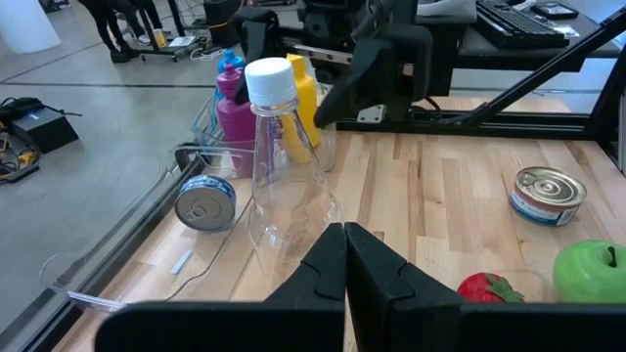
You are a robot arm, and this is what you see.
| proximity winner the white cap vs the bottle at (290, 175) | white cap |
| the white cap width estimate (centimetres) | 2.9 |
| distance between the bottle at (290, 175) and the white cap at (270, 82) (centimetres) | 6.7 |
